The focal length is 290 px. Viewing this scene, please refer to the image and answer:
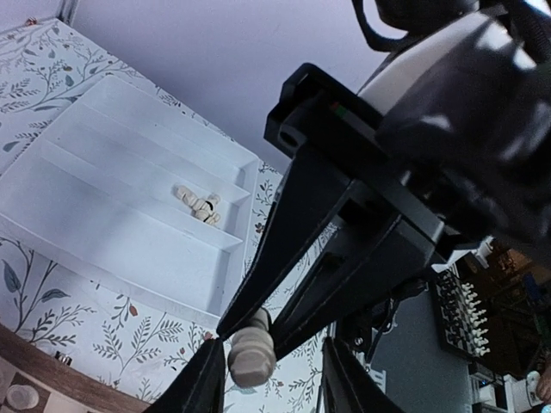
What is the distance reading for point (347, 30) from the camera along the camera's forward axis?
1.331 feet

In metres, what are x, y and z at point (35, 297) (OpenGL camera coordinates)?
(-0.208, -0.083, -0.190)

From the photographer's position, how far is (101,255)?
0.826 feet

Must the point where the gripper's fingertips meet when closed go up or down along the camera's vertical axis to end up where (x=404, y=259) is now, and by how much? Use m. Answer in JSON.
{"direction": "up", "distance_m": 0.032}

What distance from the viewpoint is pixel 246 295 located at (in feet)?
0.333

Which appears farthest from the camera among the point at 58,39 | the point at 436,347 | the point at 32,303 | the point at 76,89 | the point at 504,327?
the point at 504,327

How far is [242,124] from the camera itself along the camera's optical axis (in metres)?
0.539

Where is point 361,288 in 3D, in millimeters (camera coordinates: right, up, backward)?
(31, -31, -98)

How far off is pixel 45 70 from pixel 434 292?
895 mm

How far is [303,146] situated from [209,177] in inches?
11.46

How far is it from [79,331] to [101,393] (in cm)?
6.2

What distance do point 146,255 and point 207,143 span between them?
0.680 ft

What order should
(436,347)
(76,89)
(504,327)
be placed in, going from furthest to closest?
(504,327)
(436,347)
(76,89)

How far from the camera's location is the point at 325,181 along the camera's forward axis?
97 mm

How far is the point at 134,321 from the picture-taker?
23.8 cm

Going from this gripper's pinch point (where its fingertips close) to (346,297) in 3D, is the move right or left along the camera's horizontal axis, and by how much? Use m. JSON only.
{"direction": "right", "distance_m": 0.026}

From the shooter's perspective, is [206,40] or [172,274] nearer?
[172,274]

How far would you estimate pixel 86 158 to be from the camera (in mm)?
296

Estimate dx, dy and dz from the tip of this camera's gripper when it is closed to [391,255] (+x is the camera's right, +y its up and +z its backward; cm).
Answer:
(4.1, 3.3, -0.2)

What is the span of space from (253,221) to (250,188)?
4.8 cm

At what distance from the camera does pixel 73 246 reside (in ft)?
0.779

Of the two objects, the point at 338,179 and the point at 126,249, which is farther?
the point at 126,249

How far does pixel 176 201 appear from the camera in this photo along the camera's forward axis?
0.348 metres

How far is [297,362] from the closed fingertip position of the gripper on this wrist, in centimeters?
26.4

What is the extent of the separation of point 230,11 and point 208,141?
229 millimetres

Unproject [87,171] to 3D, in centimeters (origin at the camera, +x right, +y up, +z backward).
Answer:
(-19.9, 3.3, -27.1)

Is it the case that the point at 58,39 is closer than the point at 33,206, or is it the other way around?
the point at 33,206
